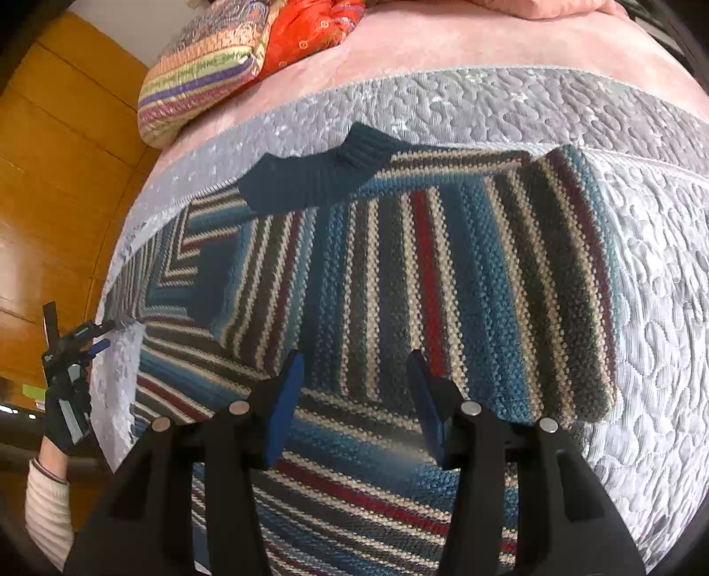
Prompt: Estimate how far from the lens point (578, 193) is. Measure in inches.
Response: ~4.6 inches.

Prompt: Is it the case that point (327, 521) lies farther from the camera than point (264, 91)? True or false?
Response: False.

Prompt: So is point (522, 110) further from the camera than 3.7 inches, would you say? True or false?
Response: True.

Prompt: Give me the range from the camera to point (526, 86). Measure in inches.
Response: ~7.4 inches.

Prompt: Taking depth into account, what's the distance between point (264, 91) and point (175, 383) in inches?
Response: ~20.9 inches.

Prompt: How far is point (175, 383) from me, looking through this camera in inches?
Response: ~10.0 inches.

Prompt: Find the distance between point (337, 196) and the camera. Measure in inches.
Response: ~8.9 inches.

